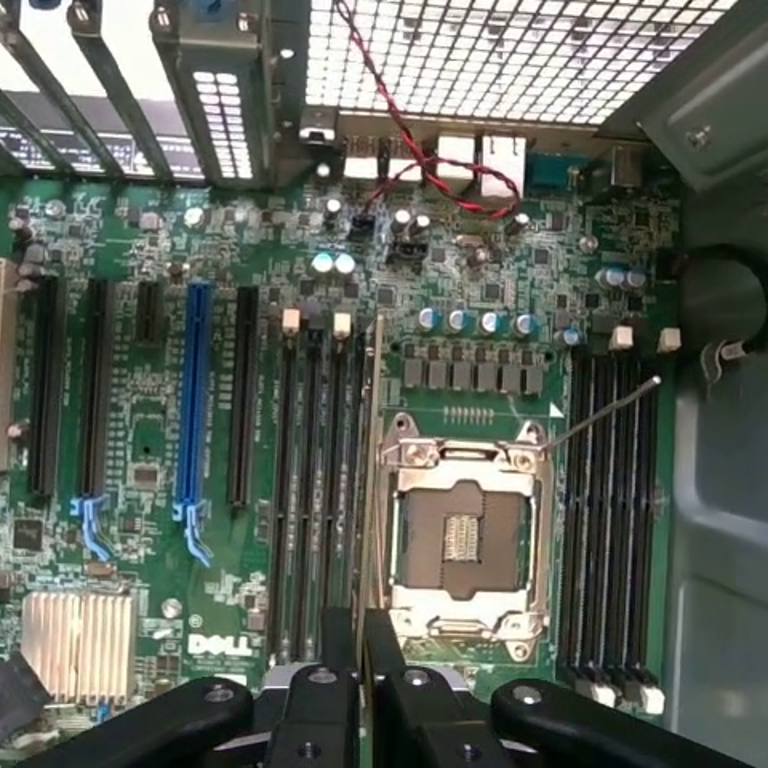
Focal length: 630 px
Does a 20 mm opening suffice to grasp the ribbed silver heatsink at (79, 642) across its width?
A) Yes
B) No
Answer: B
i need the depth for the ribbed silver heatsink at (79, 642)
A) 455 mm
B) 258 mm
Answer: B
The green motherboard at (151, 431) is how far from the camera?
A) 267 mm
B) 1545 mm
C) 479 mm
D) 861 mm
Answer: A
